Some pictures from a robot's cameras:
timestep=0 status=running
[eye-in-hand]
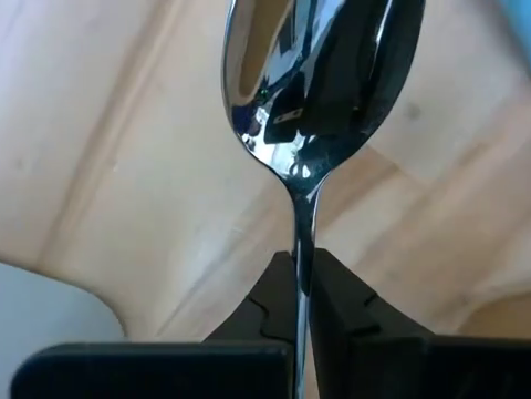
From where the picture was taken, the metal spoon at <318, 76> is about 9cm away.
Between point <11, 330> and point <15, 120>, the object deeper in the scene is point <11, 330>.
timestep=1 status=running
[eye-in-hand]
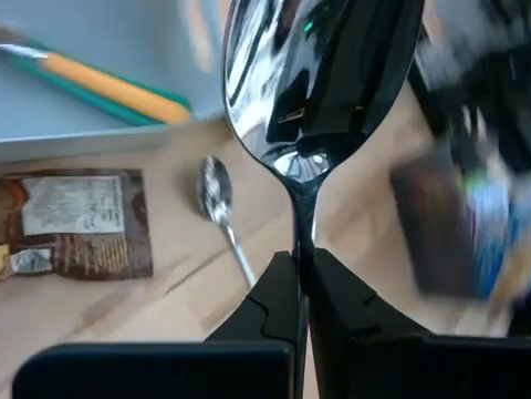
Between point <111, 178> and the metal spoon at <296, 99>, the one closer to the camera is the metal spoon at <296, 99>.
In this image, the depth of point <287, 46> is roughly 9cm.
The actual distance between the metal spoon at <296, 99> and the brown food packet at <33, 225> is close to 19cm.
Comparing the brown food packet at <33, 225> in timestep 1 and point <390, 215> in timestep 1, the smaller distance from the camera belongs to the brown food packet at <33, 225> in timestep 1.
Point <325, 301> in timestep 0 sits 7cm from the camera.
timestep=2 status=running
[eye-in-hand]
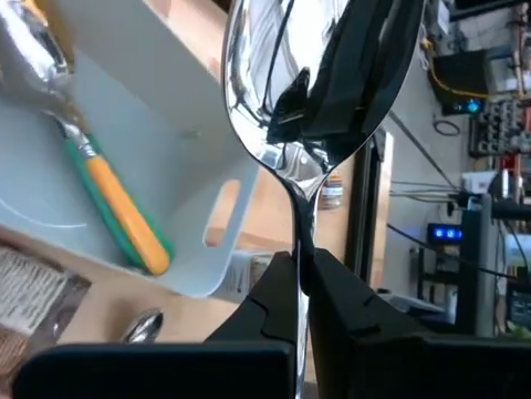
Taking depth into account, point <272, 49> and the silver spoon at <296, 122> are 2cm apart.
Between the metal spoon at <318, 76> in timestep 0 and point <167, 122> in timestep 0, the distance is 5cm.
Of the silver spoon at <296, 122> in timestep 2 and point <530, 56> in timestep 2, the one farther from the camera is point <530, 56> in timestep 2.
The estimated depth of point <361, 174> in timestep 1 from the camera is 42cm.
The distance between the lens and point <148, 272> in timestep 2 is 26cm.
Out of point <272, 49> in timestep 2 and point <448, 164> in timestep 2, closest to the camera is point <272, 49> in timestep 2.
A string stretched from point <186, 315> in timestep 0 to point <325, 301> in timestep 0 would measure 9cm.
